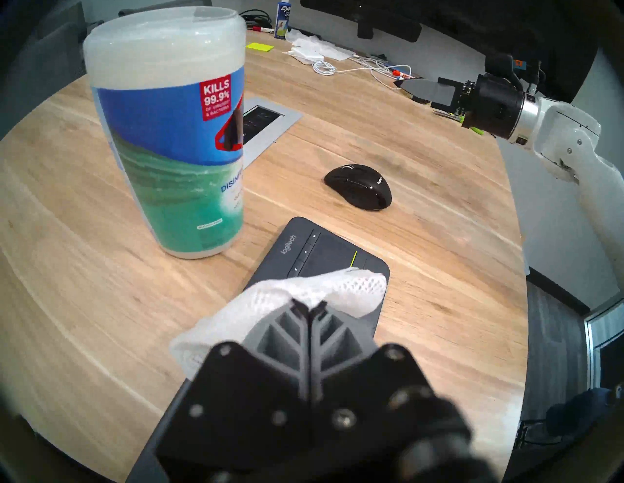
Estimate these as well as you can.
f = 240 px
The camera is twenty-four centimetres above the table.
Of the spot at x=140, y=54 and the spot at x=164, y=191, the spot at x=140, y=54 is higher.
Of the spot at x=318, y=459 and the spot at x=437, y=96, the spot at x=318, y=459 is higher.
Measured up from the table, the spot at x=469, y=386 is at zero centimetres.
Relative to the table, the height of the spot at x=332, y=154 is zero centimetres.
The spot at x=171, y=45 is twenty-one centimetres above the table.
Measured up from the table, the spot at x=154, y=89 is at eighteen centimetres.
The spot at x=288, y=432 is eighteen centimetres above the table.
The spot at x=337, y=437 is eighteen centimetres above the table.
